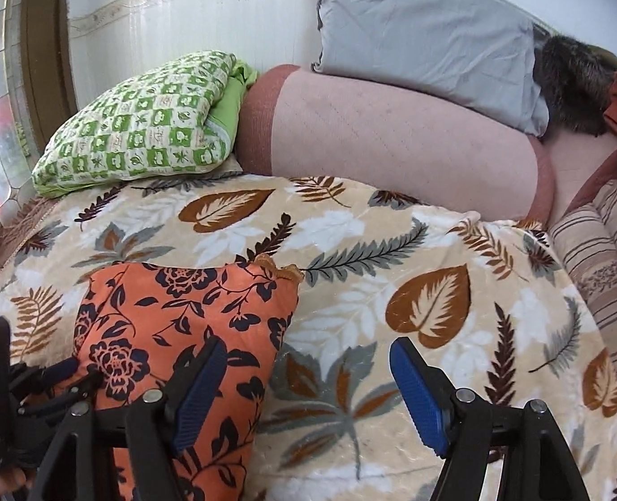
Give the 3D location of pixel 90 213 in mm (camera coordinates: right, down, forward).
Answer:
(-440, -82, 428)

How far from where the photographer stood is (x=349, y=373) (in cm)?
27.3

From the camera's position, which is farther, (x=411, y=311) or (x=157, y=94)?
(x=157, y=94)

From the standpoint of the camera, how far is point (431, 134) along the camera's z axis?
503 mm

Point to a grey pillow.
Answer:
[426, 34]

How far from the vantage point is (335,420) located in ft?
0.768

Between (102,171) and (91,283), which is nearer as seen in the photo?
(91,283)

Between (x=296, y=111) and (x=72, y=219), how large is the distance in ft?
1.713

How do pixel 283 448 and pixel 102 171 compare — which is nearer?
pixel 283 448

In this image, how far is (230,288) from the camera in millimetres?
272

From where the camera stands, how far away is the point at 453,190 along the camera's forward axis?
0.529m

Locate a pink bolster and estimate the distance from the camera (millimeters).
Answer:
(391,133), 511 millimeters

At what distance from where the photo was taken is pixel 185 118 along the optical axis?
42.8 centimetres

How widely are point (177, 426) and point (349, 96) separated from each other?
0.605 meters

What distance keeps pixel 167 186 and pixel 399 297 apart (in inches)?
18.15

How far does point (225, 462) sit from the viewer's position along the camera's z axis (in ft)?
0.498

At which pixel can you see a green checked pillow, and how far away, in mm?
(144, 125), 418 mm

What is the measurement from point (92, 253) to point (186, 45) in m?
0.735

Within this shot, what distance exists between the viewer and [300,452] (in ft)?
0.677

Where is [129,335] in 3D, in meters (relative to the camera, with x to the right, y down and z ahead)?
(-0.180, 0.083, 0.225)
